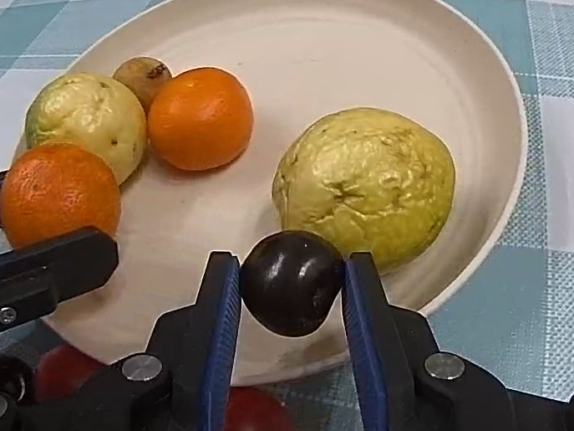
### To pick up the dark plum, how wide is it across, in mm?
I'd put it at 23 millimetres.

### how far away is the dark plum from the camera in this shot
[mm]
The dark plum sits about 111 millimetres away.

